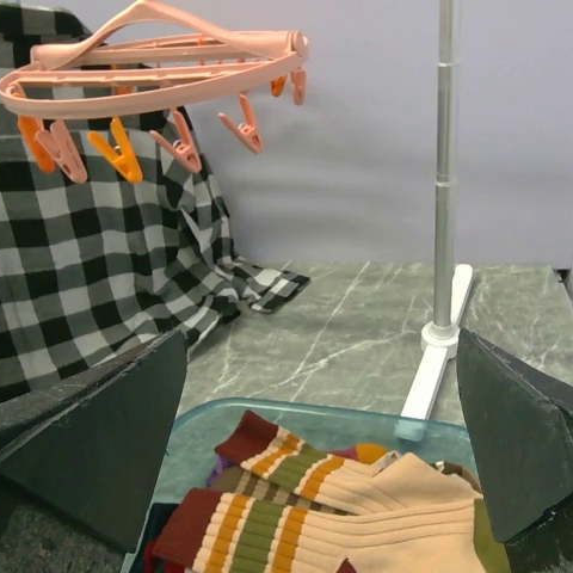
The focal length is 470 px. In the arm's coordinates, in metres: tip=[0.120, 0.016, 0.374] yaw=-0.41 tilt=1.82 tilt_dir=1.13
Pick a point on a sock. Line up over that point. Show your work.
Sock: pixel (219, 531)
Going straight down, the gripper lands: below the image
Offset right in the image ≈ -0.134 m
Offset up in the image ≈ 0.104 m
Image right, in the arm's axes = (cos(yaw), sin(yaw)) = (cos(-0.41), sin(-0.41)) = (0.917, -0.399)
Image up, in the arm's axes = (-sin(yaw), cos(yaw)) = (0.399, 0.917)
Move = offset right × image right + offset up × image up = -0.134 × (0.917, -0.399) + 0.104 × (0.399, 0.917) = (-0.081, 0.149) m
Goal = tip + move = (0.120, 0.016) + (-0.081, 0.149) = (0.039, 0.165) m
Distance to move = √((-0.081)² + 0.149²) = 0.170 m
Lined up before moving (within 0.02 m)? 0.170 ≥ 0.02, so no
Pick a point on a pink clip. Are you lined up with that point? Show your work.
Pink clip: pixel (184, 149)
Going straight down, the gripper lands: below the image
Offset right in the image ≈ -0.142 m
Offset up in the image ≈ 0.318 m
Image right, in the arm's axes = (cos(yaw), sin(yaw)) = (cos(-0.41), sin(-0.41)) = (0.917, -0.399)
Image up, in the arm's axes = (-sin(yaw), cos(yaw)) = (0.399, 0.917)
Move = offset right × image right + offset up × image up = -0.142 × (0.917, -0.399) + 0.318 × (0.399, 0.917) = (-0.003, 0.348) m
Goal = tip + move = (0.120, 0.016) + (-0.003, 0.348) = (0.117, 0.364) m
Distance to move = √((-0.003)² + 0.348²) = 0.348 m
Lined up (within 0.02 m)? 0.348 ≥ 0.02, so no
